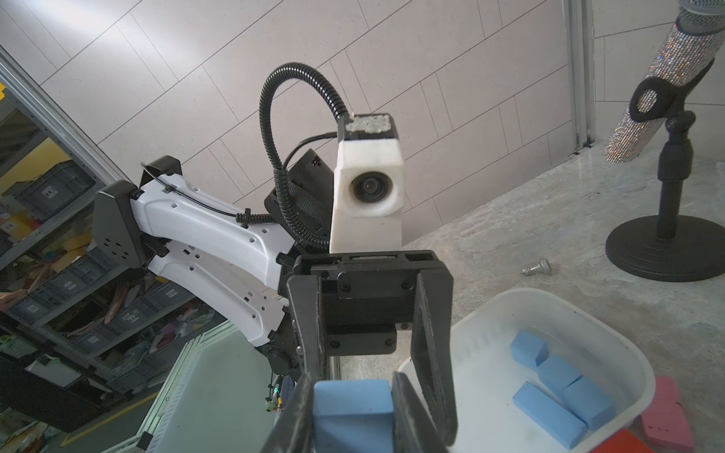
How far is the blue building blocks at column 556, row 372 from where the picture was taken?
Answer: In this image, the depth of the blue building blocks at column 556, row 372 is roughly 29.2 cm.
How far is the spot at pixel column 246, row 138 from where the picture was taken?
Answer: In this image, the depth of the spot at pixel column 246, row 138 is roughly 58.8 cm.
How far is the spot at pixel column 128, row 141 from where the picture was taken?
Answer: In this image, the depth of the spot at pixel column 128, row 141 is roughly 57.0 cm.
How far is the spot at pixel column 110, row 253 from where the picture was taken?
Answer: In this image, the depth of the spot at pixel column 110, row 253 is roughly 31.8 cm.
